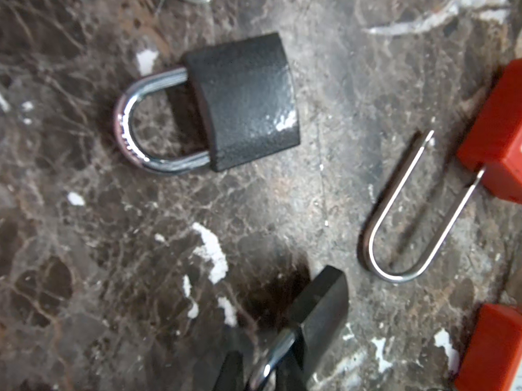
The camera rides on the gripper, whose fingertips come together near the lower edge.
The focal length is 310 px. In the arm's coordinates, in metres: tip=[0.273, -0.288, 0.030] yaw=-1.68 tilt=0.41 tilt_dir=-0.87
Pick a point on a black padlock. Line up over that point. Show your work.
Black padlock: pixel (319, 306)
Going straight down, the gripper lands at: (240, 331)
Error right in the picture ≈ 0.020 m
Error up in the picture ≈ 0.017 m
Picture right, in the arm's axes = (cos(yaw), sin(yaw)) = (cos(-1.68), sin(-1.68)) = (-0.109, -0.994)
Picture up, in the arm's axes = (-sin(yaw), cos(yaw)) = (0.994, -0.109)
Move = error right * picture right + error up * picture up = 0.020 * (-0.109, -0.994) + 0.017 * (0.994, -0.109) = (0.015, -0.022) m
New position = tip + move = (0.273, -0.288) + (0.015, -0.022) = (0.288, -0.310) m
Length of the move = sqrt(0.015^2 + (-0.022)^2) = 0.027 m
Lined up to begin with (within 0.02 m)? 0.027 >= 0.02, so no
